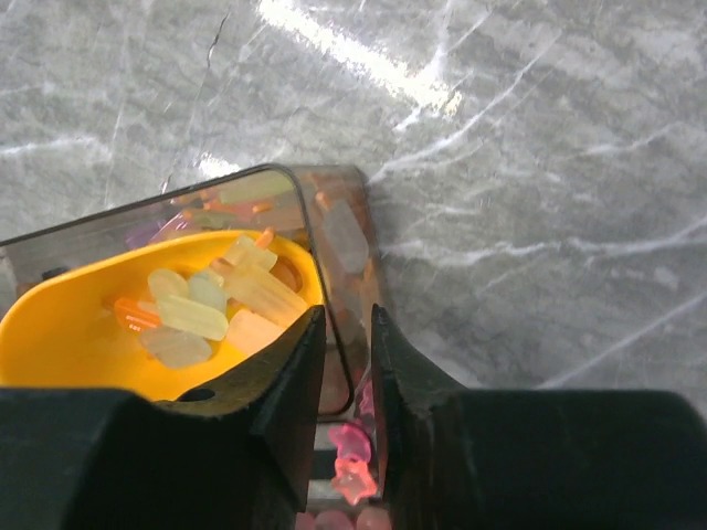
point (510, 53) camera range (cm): 15
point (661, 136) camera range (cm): 14
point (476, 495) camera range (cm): 3
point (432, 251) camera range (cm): 17
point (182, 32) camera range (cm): 19
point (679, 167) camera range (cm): 14
